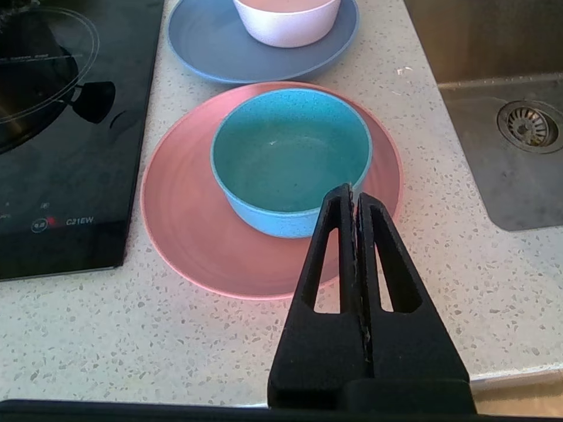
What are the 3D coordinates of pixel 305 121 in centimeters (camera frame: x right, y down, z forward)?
(1.9, -7.2, 30.3)

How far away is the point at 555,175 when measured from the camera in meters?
0.544

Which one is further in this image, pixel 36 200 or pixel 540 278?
pixel 36 200

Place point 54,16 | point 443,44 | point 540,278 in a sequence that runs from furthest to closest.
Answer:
1. point 443,44
2. point 54,16
3. point 540,278

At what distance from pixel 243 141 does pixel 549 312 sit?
25.3cm

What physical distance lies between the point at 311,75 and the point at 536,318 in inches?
10.78

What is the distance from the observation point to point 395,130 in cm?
33.6

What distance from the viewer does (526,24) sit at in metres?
0.559

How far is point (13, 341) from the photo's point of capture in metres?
0.280

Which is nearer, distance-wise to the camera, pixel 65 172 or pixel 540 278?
pixel 540 278

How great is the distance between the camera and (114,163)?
1.125ft

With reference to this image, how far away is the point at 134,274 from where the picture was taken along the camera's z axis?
296 millimetres

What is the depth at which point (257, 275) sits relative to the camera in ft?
0.885

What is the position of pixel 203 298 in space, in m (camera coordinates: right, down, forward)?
(-0.056, 0.063, 0.281)

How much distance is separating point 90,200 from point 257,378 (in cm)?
20.0

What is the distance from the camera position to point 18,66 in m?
0.419

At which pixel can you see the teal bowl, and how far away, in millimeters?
[290, 158], 309 millimeters

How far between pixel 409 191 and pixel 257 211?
0.138 meters
